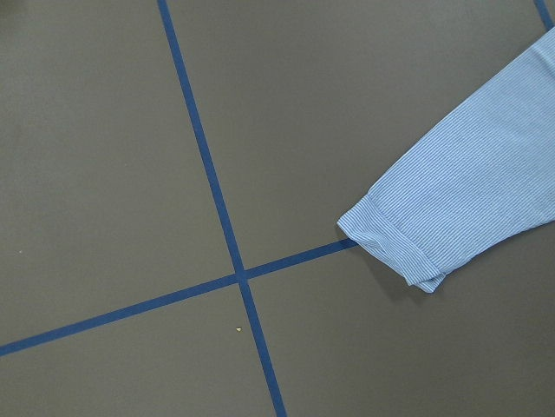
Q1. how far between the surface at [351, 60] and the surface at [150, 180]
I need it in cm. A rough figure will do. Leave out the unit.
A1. 25

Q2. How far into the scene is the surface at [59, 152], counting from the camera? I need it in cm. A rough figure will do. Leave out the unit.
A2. 44

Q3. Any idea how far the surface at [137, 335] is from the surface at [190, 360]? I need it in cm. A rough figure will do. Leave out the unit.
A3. 6

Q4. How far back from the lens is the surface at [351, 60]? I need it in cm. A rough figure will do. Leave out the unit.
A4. 44

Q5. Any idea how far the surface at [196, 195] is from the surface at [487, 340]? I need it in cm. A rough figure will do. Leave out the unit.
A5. 33

